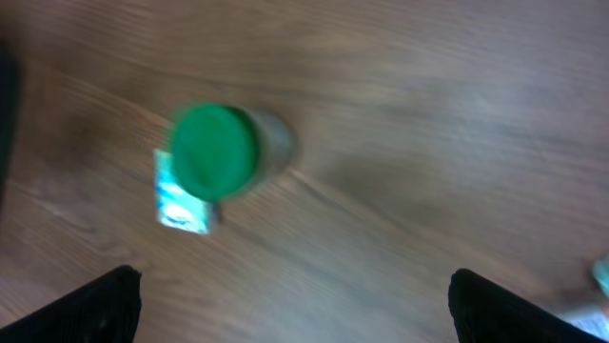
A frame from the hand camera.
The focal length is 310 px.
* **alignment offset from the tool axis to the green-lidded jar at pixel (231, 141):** left: 0.05 meters; up: 0.01 meters
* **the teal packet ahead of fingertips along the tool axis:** 0.17 meters
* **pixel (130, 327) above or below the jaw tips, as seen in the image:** below
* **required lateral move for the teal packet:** left
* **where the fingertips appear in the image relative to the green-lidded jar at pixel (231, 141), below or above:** below
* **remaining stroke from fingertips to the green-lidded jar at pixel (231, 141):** 0.11 meters
